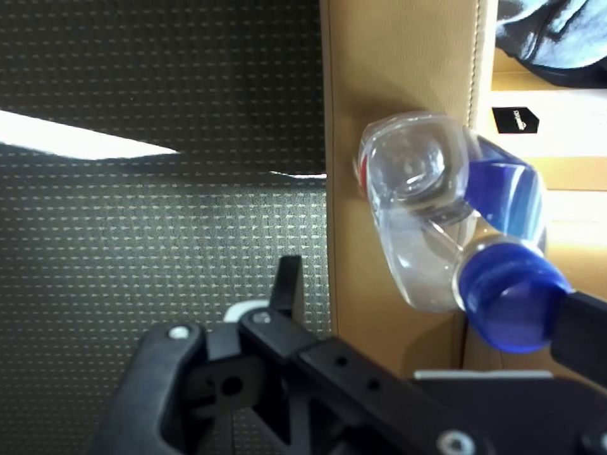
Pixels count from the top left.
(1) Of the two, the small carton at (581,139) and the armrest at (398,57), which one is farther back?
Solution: small carton
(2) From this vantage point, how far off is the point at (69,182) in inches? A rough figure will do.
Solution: 42
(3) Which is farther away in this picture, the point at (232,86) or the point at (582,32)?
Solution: point at (232,86)
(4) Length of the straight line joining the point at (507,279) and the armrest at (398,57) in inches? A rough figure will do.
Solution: 7
